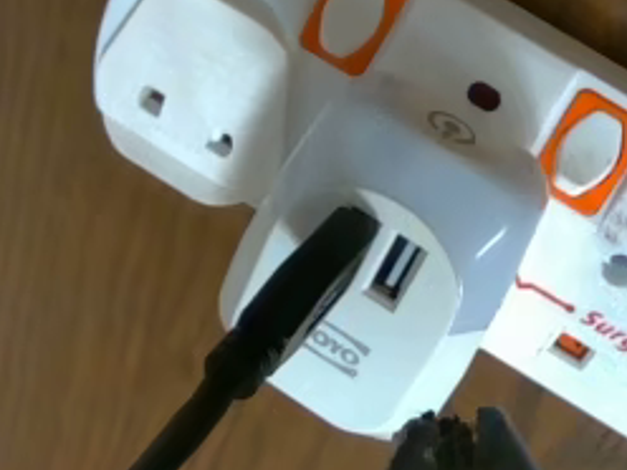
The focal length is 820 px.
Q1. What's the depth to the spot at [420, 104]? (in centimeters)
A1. 14.1 centimeters.

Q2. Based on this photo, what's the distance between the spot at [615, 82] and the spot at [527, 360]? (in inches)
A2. 2.5 inches.

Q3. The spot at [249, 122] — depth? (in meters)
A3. 0.177 meters.

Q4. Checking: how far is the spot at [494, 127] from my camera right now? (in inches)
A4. 6.2 inches.

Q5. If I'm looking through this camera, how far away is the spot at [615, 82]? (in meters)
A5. 0.153 meters.

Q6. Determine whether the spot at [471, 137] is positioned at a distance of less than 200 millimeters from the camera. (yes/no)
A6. Yes.

